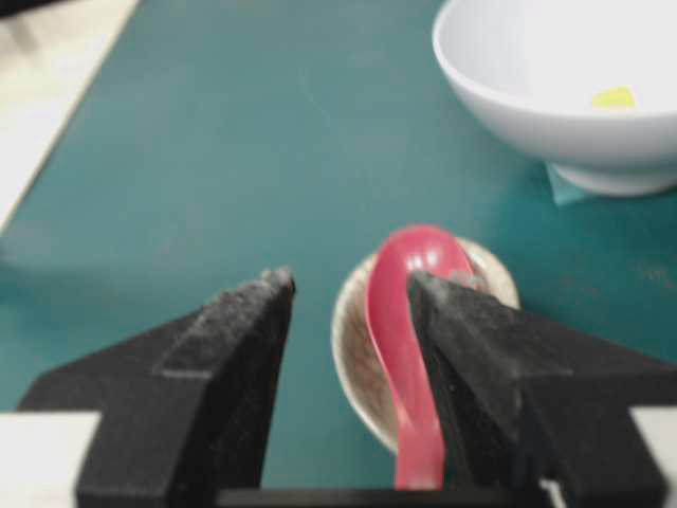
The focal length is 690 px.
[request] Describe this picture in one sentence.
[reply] A black two-fingered gripper reaches over a teal surface towards a pink spoon-like object lying on a speckled beige dish, with a white bowl nearby.
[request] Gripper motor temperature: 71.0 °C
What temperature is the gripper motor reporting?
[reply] 71.0 °C
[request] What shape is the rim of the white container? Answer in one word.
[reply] Round
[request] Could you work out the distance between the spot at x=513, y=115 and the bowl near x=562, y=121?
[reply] 0.8 inches
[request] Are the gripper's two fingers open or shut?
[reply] The gripper's fingers are open, with a gap between them.
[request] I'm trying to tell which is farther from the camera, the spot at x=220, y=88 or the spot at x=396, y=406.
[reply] the spot at x=220, y=88
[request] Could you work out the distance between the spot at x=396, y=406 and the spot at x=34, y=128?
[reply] 15.9 inches
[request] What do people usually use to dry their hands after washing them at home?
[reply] A towel
